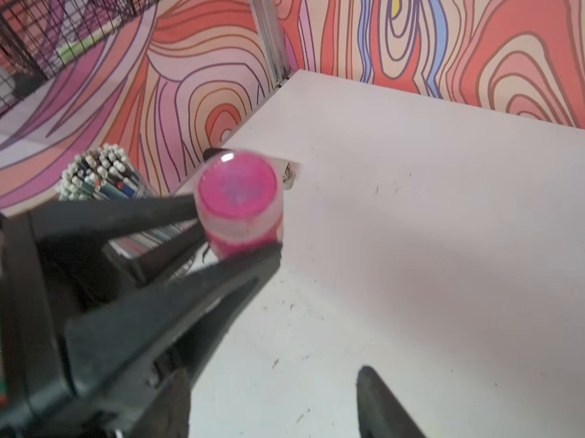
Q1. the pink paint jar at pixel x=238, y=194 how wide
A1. around 0.03 metres

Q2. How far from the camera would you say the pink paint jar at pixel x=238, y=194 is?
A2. around 0.12 metres

